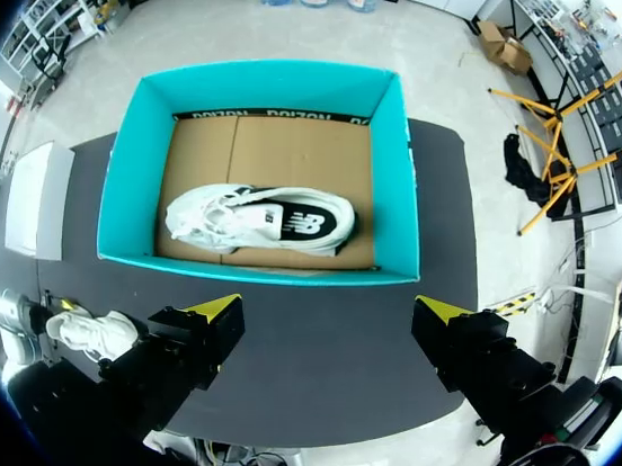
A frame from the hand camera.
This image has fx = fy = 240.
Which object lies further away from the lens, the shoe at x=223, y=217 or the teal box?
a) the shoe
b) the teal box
b) the teal box

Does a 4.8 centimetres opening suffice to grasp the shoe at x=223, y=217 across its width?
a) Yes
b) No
b) No

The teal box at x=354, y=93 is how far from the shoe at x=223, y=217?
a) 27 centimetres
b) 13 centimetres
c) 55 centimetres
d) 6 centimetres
a) 27 centimetres

